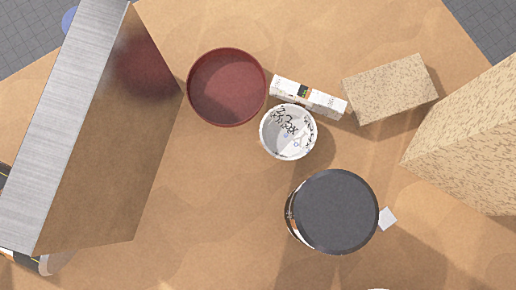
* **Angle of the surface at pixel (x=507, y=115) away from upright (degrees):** 0
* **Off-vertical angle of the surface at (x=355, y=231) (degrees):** 90
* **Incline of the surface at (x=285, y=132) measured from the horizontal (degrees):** 0
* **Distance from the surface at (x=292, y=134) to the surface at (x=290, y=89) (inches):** 2.0
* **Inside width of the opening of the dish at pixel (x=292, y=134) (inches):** 2.1
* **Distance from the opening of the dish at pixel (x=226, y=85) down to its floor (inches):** 0.6
